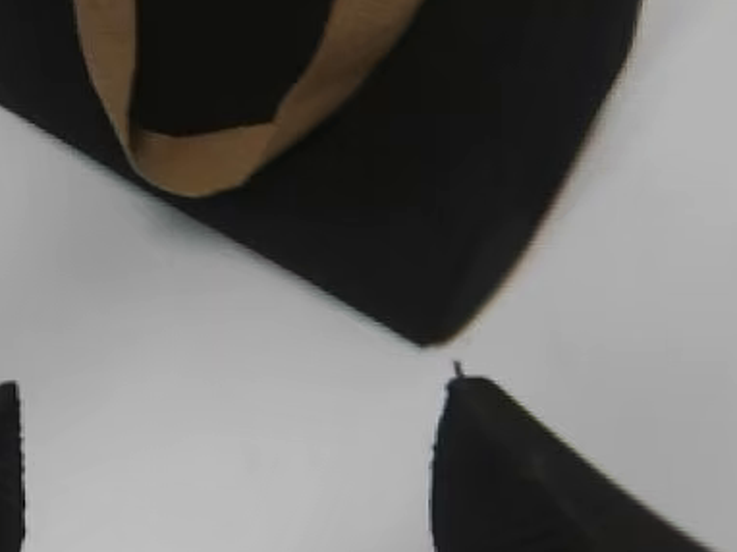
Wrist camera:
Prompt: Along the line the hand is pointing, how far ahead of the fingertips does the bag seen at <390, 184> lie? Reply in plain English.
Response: Projected onto the approach axis, the distance from the fingertips to the bag seen at <390, 184> comes to 21 centimetres.

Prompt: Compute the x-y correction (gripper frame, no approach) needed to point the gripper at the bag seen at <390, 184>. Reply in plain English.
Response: To center the bag seen at <390, 184> on the tool axis, the gripper moves 6 centimetres to the right and 4 centimetres down.

